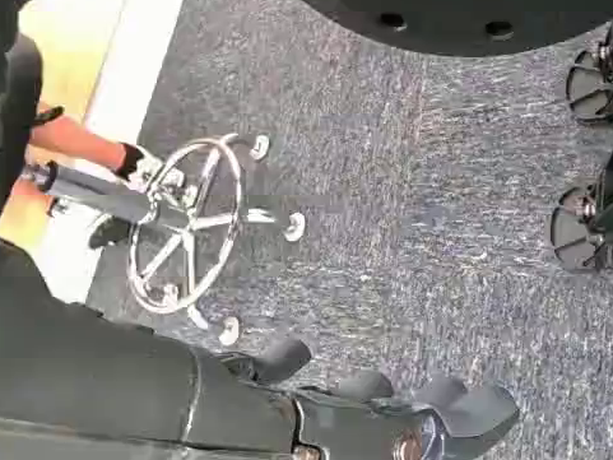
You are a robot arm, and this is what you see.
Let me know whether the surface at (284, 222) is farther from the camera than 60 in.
No.
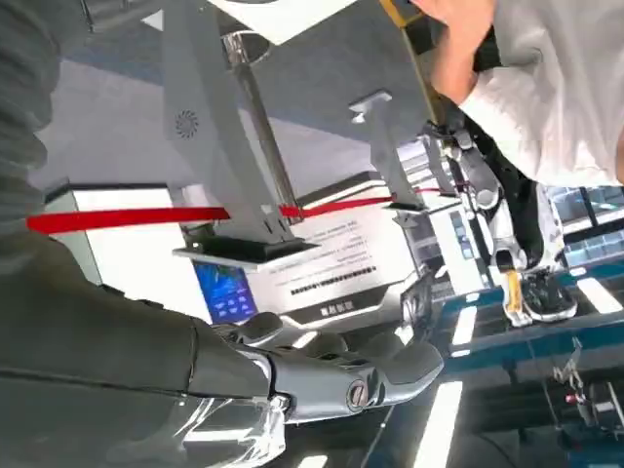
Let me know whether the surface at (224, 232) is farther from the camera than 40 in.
Yes.
